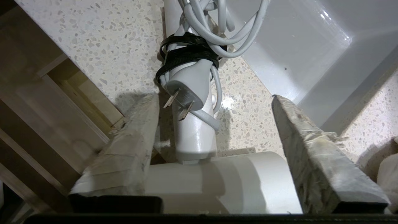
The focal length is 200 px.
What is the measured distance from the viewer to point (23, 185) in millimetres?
498

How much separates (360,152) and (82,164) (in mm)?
768

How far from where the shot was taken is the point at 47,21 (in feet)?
0.582

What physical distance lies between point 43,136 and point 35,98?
128 millimetres

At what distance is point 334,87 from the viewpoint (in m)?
0.374

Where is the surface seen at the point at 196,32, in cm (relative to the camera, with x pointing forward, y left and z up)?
(16.6, 0.3, 6.6)

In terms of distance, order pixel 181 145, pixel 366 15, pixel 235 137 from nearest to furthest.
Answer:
pixel 181 145 < pixel 235 137 < pixel 366 15

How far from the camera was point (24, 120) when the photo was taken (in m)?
0.652

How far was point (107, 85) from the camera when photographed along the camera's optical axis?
7.41 inches

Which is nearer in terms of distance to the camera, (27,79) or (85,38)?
(85,38)

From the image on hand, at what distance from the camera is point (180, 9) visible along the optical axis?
0.587 feet

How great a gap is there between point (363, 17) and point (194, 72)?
441 millimetres

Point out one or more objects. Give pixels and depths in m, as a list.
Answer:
- dark strap [186, 53]: 0.169 m

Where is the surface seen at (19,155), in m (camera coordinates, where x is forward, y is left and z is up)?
(0.547, 0.495, -0.116)

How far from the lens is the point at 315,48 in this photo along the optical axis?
0.417m

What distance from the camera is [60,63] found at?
571 mm

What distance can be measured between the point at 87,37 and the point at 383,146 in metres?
0.428

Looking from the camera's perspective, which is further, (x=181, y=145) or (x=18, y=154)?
(x=18, y=154)
